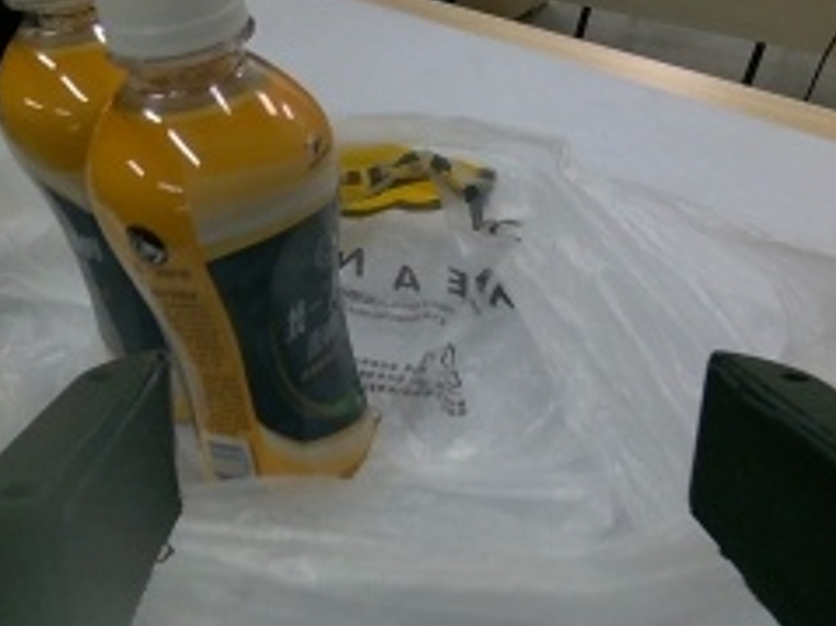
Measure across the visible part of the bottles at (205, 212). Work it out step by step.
Physical size ≈ 5.4 cm
Edge pixels: (100, 228), (336, 193)
Apparent size = √((336 - 100)² + (228 - 193)²) = 239 px
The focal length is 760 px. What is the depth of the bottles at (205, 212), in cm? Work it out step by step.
Distance = focal length · physical size / apparent size = 760 · 5.4 / 239 = 17.2 cm
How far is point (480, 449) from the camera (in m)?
0.24
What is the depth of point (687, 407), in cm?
24.0
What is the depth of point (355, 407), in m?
0.23
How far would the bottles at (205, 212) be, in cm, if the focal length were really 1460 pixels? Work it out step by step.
Distance = focal length · physical size / apparent size = 1460 · 5.4 / 239 = 33.0 cm
